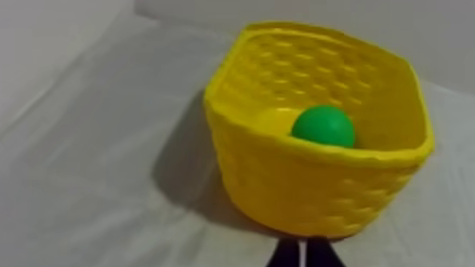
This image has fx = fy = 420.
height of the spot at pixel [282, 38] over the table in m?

0.098 m.

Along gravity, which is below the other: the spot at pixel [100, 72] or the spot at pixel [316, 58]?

The spot at pixel [100, 72].

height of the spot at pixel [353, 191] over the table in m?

0.075 m.

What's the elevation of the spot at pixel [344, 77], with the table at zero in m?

0.062 m.

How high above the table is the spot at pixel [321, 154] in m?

0.112 m.

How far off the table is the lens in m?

0.285 m.

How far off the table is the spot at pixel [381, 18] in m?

0.088 m.

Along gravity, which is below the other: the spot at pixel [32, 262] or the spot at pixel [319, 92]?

The spot at pixel [32, 262].

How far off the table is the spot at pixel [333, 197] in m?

0.067 m.

